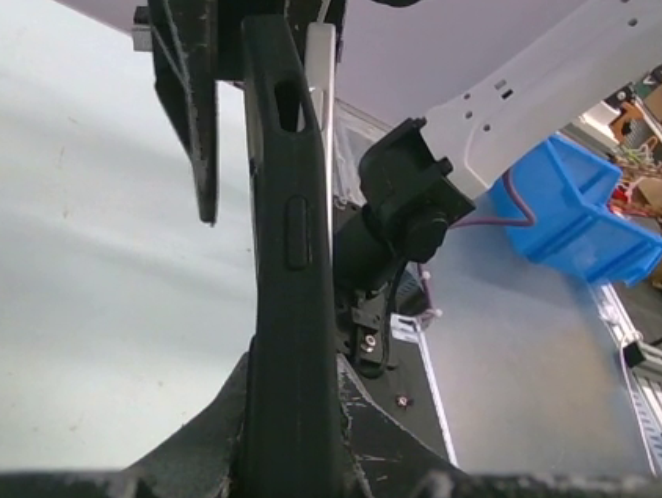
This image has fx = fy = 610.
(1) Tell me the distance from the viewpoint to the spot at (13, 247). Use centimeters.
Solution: Approximately 38.0 centimeters.
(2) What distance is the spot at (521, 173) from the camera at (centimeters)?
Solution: Approximately 83.9 centimeters.
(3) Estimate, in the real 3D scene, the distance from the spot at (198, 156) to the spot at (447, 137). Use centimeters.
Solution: Approximately 30.7 centimeters.
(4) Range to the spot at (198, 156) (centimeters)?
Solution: Approximately 18.4 centimeters.
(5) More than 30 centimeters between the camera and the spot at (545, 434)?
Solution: Yes.
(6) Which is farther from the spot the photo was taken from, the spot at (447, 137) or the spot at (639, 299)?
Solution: The spot at (639, 299).
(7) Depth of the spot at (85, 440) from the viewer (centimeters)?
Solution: Approximately 32.8 centimeters.
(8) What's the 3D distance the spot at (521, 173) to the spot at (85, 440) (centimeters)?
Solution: Approximately 67.6 centimeters.
